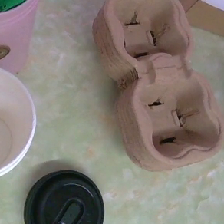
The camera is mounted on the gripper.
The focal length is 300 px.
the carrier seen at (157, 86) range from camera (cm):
34
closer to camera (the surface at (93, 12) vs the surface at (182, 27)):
surface at (182, 27)
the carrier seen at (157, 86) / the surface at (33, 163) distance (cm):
17
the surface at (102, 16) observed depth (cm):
35
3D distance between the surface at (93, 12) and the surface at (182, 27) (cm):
14
